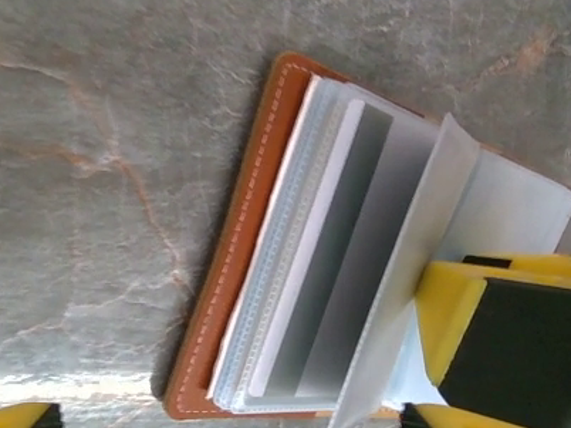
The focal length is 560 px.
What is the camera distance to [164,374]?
15.3cm

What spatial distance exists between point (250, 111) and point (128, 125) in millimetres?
34

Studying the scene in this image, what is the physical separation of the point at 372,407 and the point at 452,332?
4.5cm

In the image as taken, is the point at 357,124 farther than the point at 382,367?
No

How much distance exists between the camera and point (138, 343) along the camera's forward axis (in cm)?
14.6

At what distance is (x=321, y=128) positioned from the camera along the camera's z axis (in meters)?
0.148

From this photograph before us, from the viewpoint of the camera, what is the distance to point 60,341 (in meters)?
0.133

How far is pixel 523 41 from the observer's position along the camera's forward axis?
0.668 ft

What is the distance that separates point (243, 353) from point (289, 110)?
6.8 cm

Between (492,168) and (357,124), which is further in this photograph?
(492,168)

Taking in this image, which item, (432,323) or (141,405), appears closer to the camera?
(141,405)

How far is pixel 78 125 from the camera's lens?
0.401 ft

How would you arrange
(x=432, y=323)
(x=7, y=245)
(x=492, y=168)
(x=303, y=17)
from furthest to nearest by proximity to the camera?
(x=492, y=168) > (x=432, y=323) > (x=303, y=17) > (x=7, y=245)

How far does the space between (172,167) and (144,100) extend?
0.060ft

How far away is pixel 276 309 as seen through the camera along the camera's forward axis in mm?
158

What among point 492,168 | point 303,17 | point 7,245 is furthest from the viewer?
point 492,168

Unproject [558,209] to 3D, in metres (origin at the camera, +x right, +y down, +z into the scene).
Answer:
(0.108, -0.002, 0.234)

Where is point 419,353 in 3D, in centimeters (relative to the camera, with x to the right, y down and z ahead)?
(4.6, 4.8, 19.9)

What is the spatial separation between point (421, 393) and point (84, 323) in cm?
12.6

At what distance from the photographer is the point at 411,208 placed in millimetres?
163

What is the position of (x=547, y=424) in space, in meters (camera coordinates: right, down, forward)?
(0.063, 0.051, 0.140)

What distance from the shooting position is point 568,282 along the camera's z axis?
155 mm

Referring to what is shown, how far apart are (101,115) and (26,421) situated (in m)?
0.071
